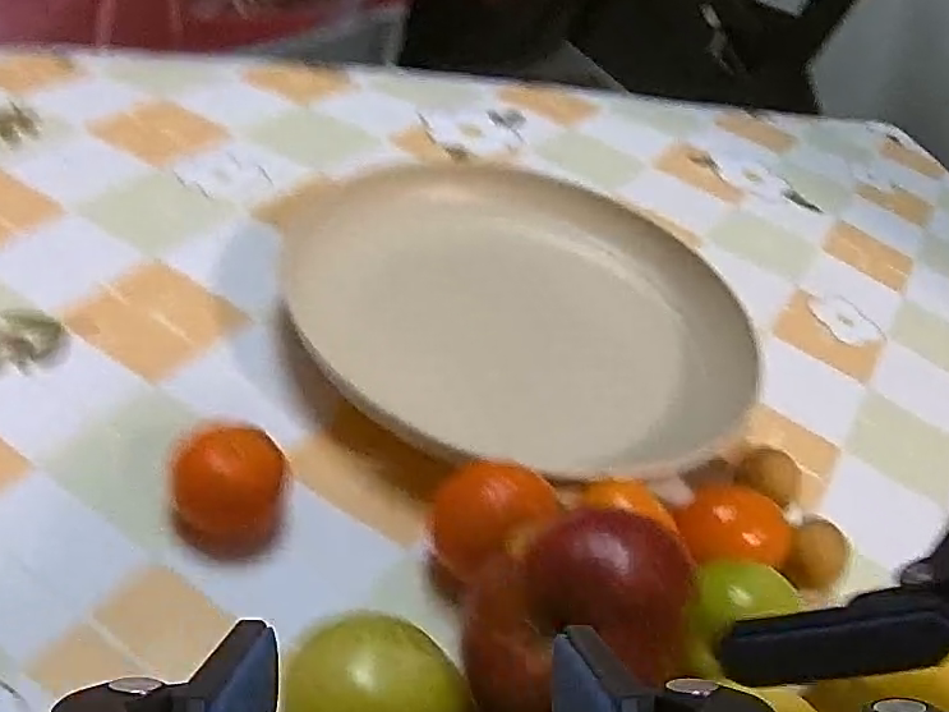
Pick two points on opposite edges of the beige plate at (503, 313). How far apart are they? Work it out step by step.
Actual span ≈ 19.3 cm
Opposite edges: (282, 271), (757, 368)
Span in the image = sqrt((757 - 282)^2 + (368 - 271)^2) = 485 px
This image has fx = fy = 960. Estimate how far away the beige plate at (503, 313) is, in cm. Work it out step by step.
Distance from the camera = focal length * actual span / span in the image = 960 * 19.3 / 485 = 38.2 cm
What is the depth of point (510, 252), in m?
0.424
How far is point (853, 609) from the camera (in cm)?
18.8
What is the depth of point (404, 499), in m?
0.319
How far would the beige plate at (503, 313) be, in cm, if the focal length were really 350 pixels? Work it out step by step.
Distance from the camera = focal length * actual span / span in the image = 350 * 19.3 / 485 = 13.9 cm
